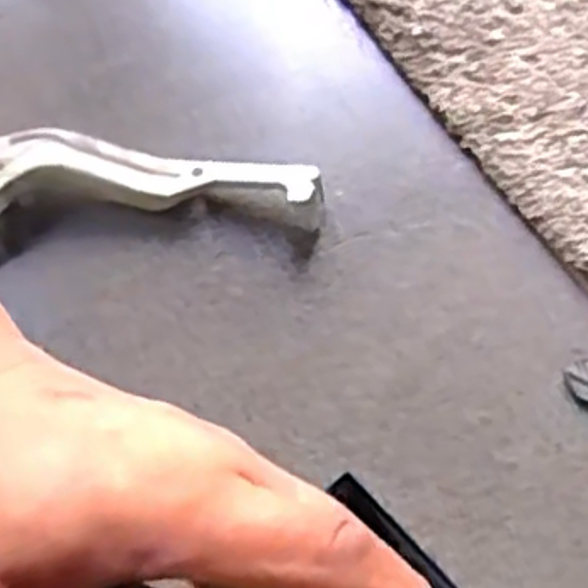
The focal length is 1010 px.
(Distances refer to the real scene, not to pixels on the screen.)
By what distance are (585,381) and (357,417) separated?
160 mm

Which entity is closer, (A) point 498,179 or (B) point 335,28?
(A) point 498,179

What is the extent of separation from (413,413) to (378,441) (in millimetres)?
32

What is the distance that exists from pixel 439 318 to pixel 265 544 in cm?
49.5

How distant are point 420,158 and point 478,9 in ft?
0.46

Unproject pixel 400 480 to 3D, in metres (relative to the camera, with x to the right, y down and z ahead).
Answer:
(0.071, 0.123, 0.684)

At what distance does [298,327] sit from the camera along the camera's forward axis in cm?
72.5

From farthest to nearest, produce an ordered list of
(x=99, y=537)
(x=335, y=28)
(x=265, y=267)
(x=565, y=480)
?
(x=335, y=28) > (x=265, y=267) > (x=565, y=480) > (x=99, y=537)

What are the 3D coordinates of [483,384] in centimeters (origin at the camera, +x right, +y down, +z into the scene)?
(13.2, 6.3, 70.9)

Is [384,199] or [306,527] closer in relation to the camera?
[306,527]

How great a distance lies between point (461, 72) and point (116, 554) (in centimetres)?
61.3

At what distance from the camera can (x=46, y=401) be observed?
272 millimetres

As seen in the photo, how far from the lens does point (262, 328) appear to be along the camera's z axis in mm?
723

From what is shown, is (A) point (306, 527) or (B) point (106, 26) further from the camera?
(B) point (106, 26)

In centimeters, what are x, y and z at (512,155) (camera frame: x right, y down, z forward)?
(16.5, -10.5, 75.9)

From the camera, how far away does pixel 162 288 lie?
2.427ft

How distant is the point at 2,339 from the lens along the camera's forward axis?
29.6 cm

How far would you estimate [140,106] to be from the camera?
0.81 meters

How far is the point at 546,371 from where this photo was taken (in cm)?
70.9

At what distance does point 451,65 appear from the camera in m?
0.79

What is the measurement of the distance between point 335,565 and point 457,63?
0.60 m

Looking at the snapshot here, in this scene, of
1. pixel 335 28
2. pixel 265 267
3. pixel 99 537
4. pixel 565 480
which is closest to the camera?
pixel 99 537

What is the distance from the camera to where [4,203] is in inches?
29.74
